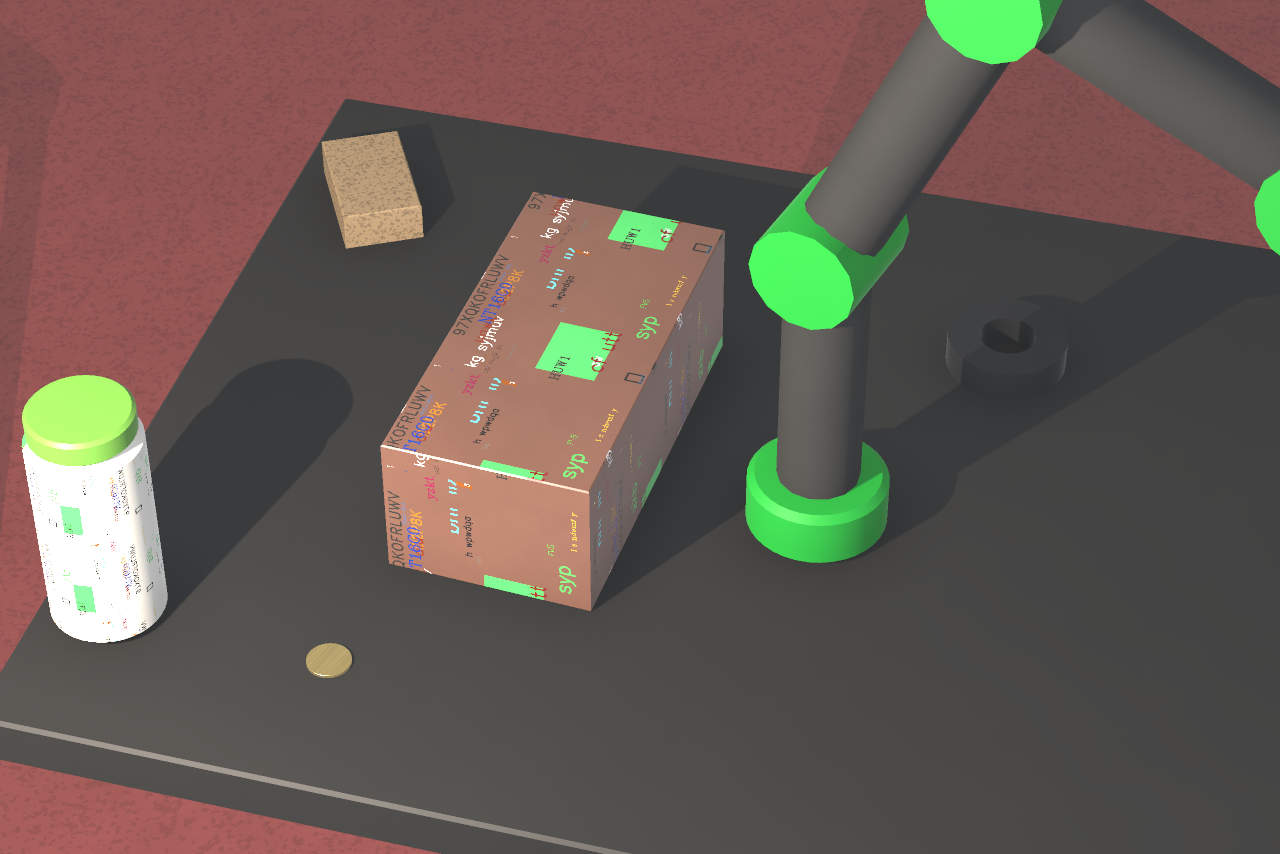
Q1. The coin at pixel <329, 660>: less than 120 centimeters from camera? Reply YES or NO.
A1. NO

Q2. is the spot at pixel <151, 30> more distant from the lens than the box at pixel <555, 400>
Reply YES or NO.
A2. YES

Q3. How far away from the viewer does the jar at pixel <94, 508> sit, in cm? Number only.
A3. 158

